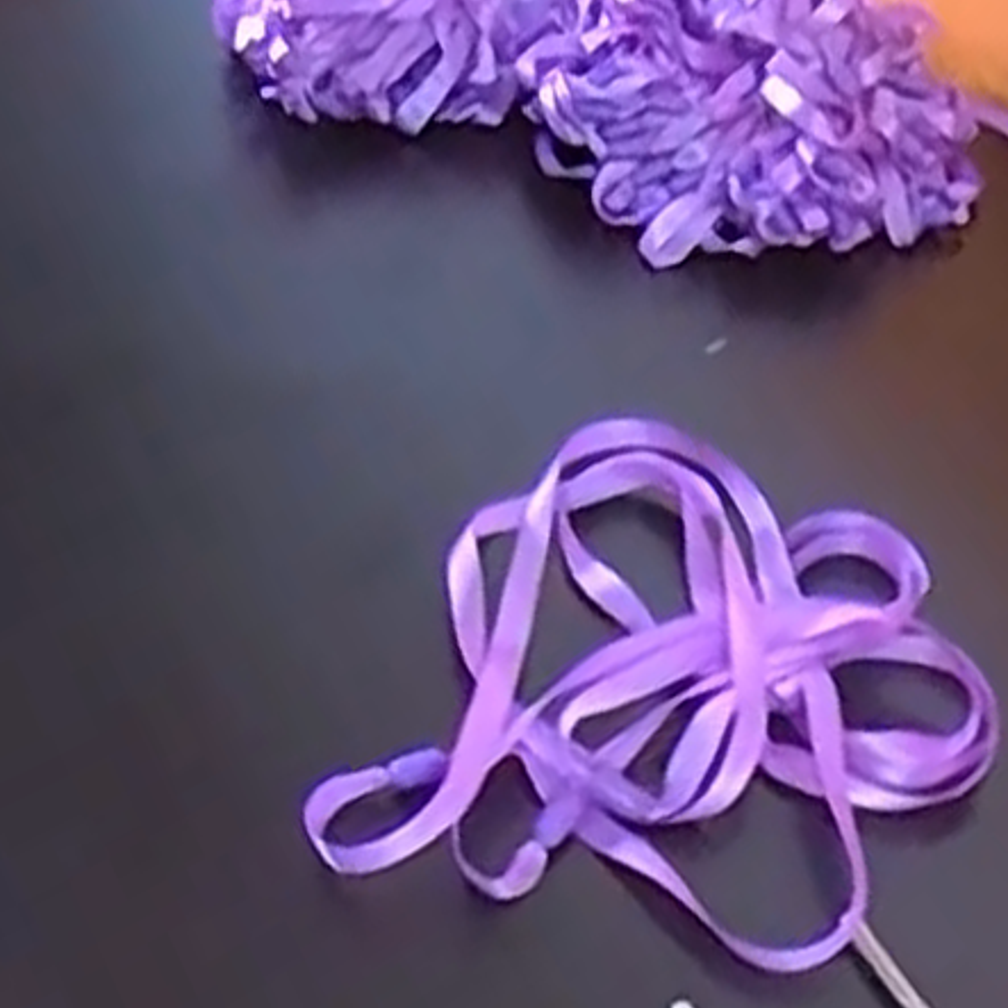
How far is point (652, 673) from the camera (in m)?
0.438
